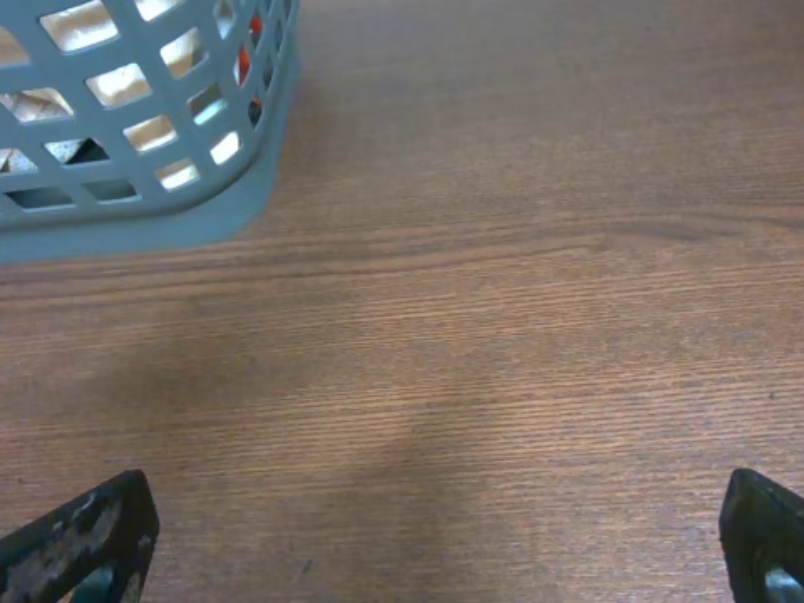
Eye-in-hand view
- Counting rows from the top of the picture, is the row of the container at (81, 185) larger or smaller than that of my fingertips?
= smaller
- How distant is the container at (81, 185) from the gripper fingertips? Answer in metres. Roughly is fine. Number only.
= 0.23
